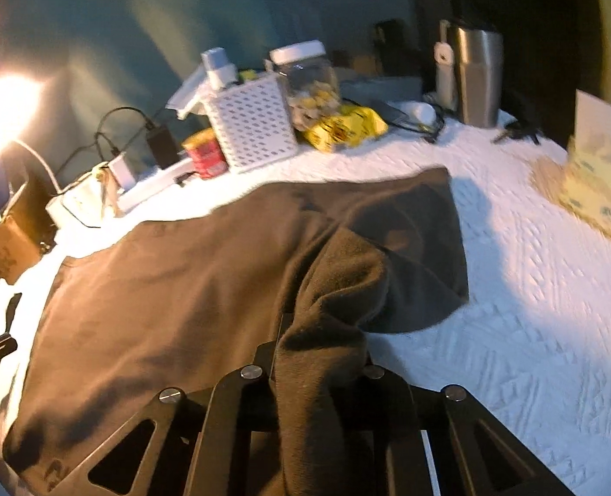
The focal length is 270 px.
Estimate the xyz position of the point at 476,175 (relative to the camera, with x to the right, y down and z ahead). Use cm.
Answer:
(17.5, -7.5, 23.0)

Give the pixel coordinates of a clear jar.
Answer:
(309, 79)

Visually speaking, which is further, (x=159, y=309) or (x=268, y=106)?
(x=268, y=106)

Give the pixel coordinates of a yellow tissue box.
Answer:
[609, 192]

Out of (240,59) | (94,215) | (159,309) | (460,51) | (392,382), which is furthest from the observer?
(94,215)

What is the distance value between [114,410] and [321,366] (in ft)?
0.567

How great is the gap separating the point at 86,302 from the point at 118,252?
74 millimetres

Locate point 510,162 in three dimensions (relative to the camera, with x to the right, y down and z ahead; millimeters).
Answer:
(235, -99, 233)

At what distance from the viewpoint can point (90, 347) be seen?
183 mm

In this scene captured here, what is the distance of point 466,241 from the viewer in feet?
0.591

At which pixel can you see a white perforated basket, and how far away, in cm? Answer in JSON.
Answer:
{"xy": [252, 126], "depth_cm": 31.0}

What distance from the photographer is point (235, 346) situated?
0.159 meters

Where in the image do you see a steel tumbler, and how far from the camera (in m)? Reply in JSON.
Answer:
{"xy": [476, 76], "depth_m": 0.254}

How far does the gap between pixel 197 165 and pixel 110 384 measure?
30.2 cm

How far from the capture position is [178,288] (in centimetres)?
20.6

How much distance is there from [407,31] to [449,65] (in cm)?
24.2

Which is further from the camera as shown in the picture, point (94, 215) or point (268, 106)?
point (94, 215)

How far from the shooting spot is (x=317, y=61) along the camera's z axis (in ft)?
0.882

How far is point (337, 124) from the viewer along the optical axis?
0.992 ft

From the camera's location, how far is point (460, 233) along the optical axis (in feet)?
0.584

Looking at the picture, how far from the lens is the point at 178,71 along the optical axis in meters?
0.309
